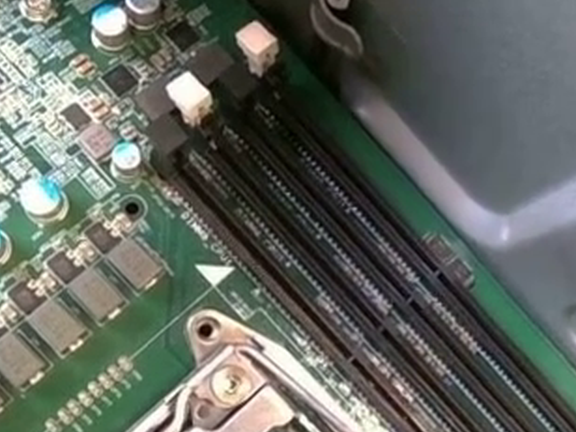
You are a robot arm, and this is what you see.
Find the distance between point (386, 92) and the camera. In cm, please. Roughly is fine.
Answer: 18 cm.
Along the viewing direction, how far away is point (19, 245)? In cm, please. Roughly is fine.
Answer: 17 cm.
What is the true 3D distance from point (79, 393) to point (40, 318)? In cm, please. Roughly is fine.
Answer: 2 cm.
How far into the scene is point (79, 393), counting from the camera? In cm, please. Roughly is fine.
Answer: 16 cm.
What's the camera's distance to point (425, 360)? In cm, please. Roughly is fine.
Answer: 17 cm.
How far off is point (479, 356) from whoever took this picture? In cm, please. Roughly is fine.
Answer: 18 cm.
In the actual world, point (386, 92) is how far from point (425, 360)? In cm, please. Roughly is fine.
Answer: 7 cm.
